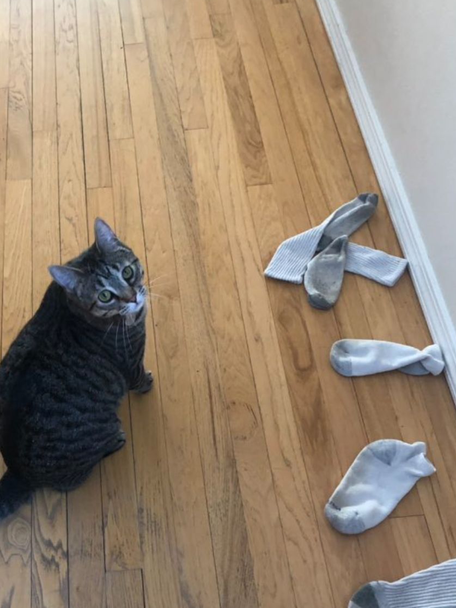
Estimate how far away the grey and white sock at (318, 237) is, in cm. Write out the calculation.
Edge pixels: (274, 279), (367, 193)
True size ~ 37.0 cm
Size in pixels = sqrt((367 - 274)**2 + (279 - 193)**2) = 127 px
Focal length ~ 640 px
Depth = focal length * true size / size in pixels = 640 * 37.0 / 127 = 186.5 cm
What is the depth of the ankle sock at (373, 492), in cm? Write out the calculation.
Edge pixels: (333, 529), (423, 442)
True size ~ 30.1 cm
Size in pixels = sqrt((423 - 333)**2 + (529 - 442)**2) = 125 px
Depth = focal length * true size / size in pixels = 640 * 30.1 / 125 = 154.1 cm
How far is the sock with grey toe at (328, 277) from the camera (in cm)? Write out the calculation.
Edge pixels: (337, 237), (323, 310)
True size ~ 21.0 cm
Size in pixels = sqrt((337 - 323)**2 + (310 - 237)**2) = 74 px
Depth = focal length * true size / size in pixels = 640 * 21.0 / 74 = 181.6 cm
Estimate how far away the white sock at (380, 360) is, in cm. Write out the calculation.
Edge pixels: (329, 358), (443, 358)
True size ~ 30.0 cm
Size in pixels = 443 - 329 = 114 px
Depth = focal length * true size / size in pixels = 640 * 30.0 / 114 = 168.4 cm
